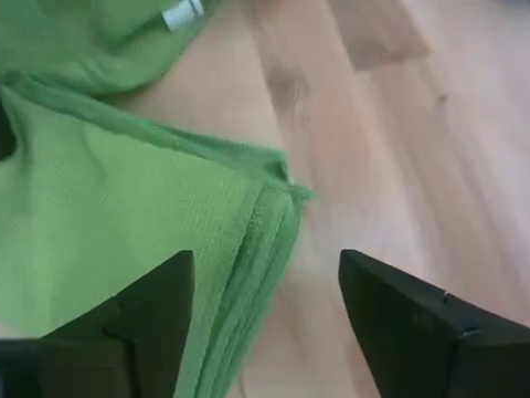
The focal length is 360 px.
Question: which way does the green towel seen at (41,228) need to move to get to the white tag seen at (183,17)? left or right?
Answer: Right.

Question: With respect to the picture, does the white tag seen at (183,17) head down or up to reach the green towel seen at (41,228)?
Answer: Down.

